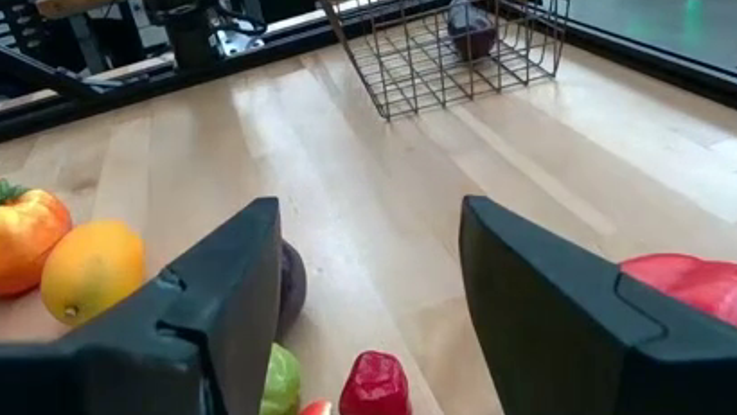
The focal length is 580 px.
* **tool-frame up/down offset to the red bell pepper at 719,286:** down by 5.9 cm
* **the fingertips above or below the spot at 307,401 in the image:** above
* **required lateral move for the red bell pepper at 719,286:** right
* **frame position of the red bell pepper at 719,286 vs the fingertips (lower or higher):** lower
